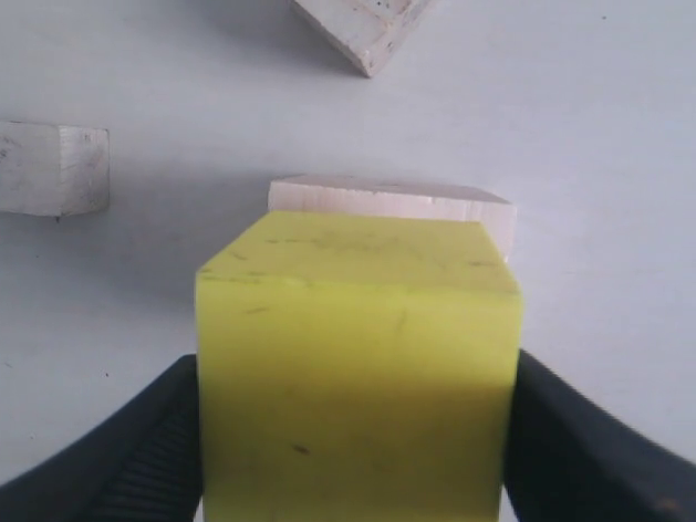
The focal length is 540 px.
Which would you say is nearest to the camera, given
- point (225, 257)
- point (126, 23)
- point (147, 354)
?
point (225, 257)

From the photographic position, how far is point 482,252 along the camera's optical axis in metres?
0.114

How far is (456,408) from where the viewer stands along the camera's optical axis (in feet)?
0.307

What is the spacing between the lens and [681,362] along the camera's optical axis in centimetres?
25.1

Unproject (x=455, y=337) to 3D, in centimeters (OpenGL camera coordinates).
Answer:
(1.8, -1.3, -9.0)

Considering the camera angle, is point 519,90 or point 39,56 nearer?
point 519,90

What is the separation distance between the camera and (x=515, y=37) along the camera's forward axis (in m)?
0.234

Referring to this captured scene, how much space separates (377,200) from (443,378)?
0.092 m

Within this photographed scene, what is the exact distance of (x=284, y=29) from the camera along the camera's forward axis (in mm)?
245

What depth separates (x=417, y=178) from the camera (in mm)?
250

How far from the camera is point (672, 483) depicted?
0.065 meters

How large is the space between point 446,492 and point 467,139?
199mm

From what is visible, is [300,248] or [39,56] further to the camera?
[39,56]

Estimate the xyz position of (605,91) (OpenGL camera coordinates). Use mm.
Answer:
(110, 73, -234)

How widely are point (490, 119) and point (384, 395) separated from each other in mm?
180

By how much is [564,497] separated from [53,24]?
287 millimetres

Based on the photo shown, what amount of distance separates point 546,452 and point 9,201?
238mm

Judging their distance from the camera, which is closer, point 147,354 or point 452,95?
point 452,95

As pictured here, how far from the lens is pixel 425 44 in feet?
0.784

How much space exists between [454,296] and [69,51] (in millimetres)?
251

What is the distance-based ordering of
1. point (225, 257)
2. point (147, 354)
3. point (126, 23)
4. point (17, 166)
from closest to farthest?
1. point (225, 257)
2. point (17, 166)
3. point (126, 23)
4. point (147, 354)

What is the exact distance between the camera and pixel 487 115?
0.792 ft

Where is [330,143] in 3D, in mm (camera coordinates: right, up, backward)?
(-8, 55, -252)
